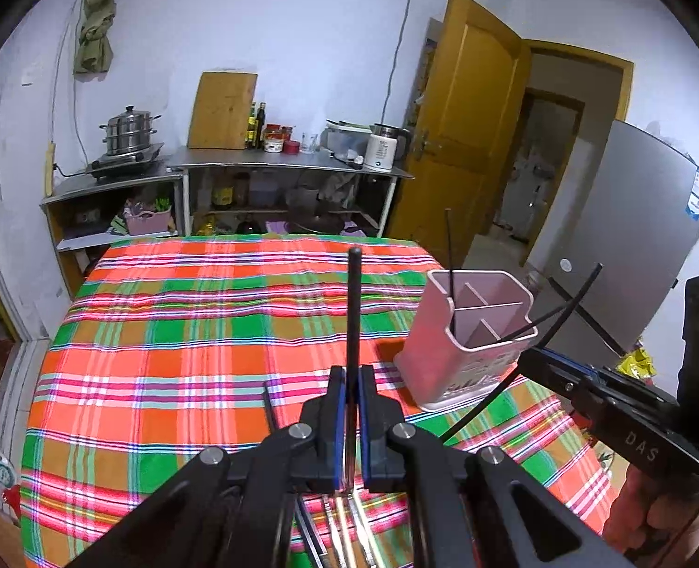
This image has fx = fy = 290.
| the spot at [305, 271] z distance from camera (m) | 0.50 |
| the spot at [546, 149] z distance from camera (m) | 2.64 |
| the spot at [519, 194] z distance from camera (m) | 3.23 |
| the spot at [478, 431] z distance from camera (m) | 0.30 |
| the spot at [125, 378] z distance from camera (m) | 0.24 |
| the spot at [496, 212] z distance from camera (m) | 3.23 |
